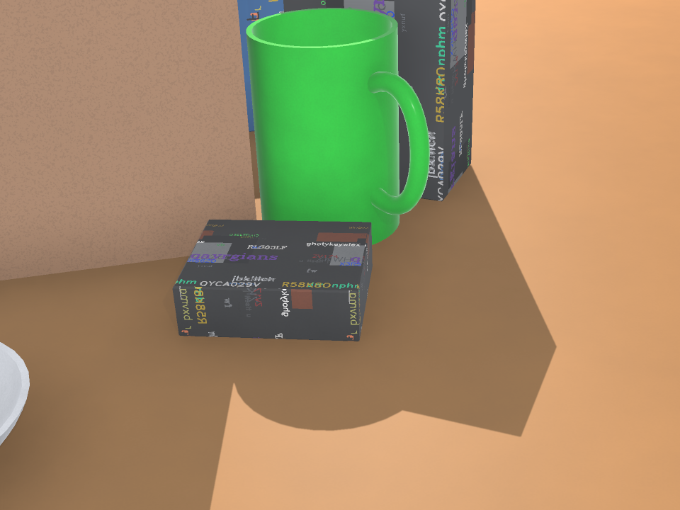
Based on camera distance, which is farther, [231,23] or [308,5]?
[308,5]

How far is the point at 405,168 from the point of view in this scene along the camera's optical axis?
0.57m

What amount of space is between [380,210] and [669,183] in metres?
0.19

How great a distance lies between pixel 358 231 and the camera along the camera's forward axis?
482 millimetres

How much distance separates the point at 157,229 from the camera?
514mm

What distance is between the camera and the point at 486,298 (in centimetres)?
47.3

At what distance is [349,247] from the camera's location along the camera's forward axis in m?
0.47

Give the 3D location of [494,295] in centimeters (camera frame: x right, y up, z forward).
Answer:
(7.7, -2.0, 47.6)

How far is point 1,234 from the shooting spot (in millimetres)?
497

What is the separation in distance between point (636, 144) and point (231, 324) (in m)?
0.33

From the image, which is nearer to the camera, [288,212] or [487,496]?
[487,496]

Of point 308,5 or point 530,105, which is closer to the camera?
point 308,5

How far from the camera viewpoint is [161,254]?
0.52 metres

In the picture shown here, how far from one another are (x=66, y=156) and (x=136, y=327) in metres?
0.10

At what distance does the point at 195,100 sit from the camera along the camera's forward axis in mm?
486

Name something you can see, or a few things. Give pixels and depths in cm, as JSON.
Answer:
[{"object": "box", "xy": [276, 280], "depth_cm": 44.1}]

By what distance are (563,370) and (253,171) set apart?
28.0cm

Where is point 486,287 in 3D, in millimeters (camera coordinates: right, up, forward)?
(74, -16, 483)
